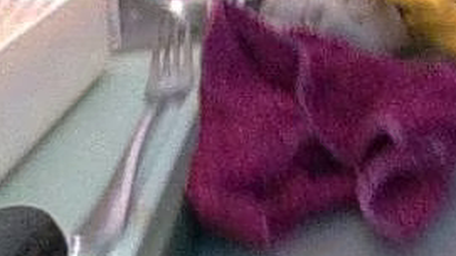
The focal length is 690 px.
<question>Set the gripper width for the red cloth near (325, 127): how wide is it?
A: 0.4 in B: 4.1 in C: 1.9 in D: 0.9 in</question>
<answer>B</answer>
